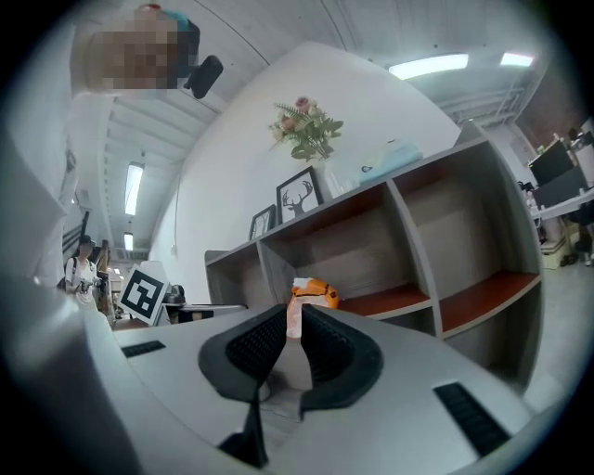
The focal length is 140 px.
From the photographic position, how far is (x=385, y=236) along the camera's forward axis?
12.34 inches

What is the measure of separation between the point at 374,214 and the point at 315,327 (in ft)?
1.082

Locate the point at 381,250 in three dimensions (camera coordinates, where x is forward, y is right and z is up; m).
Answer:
(0.314, 0.210, -0.034)

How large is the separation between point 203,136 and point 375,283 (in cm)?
199.6

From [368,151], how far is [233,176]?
26.38 inches

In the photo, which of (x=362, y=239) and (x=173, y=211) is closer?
(x=362, y=239)

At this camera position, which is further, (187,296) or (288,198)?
(187,296)

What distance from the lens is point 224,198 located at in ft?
2.383

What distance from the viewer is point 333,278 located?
1.206 ft

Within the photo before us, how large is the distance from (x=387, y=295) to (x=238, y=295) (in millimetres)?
542

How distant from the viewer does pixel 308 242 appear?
16.34 inches

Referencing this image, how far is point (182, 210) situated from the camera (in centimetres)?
116.2

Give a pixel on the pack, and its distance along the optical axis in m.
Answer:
(391, 157), 0.207 m

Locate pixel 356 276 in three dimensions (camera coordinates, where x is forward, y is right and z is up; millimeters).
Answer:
(338, 155, -105)

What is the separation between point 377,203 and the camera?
0.982 feet

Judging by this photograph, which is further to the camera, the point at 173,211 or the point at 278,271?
the point at 173,211

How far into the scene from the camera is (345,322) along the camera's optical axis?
0.076 meters

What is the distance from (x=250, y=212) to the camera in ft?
1.916
